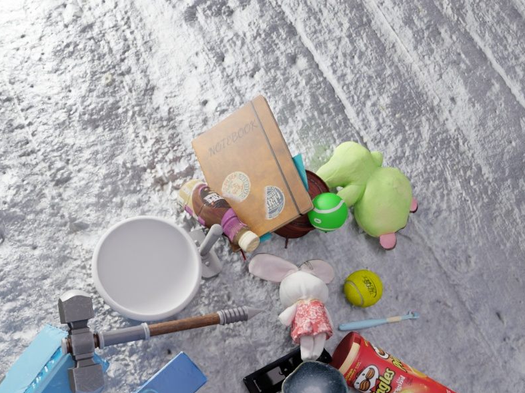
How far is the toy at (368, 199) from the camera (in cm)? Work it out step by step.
Edge pixels: (331, 155), (406, 223)
Real size ≈ 18.6 cm
Size in pixels = √((406 − 331)² + (223 − 155)²) = 101 px
Focal length ≈ 610 px
Distance = focal length × real size / size in pixels = 610 × 18.6 / 101 = 112.3 cm
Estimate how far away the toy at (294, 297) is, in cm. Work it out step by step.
Edge pixels: (256, 254), (318, 358)
Real size ≈ 20.1 cm
Size in pixels = √((318 − 256)² + (358 − 254)²) = 121 px
Distance = focal length × real size / size in pixels = 610 × 20.1 / 121 = 101.3 cm
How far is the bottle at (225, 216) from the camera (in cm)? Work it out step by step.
Edge pixels: (181, 185), (256, 247)
Real size ≈ 16.5 cm
Size in pixels = √((256 − 181)² + (247 − 185)²) = 97 px
Distance = focal length × real size / size in pixels = 610 × 16.5 / 97 = 103.8 cm
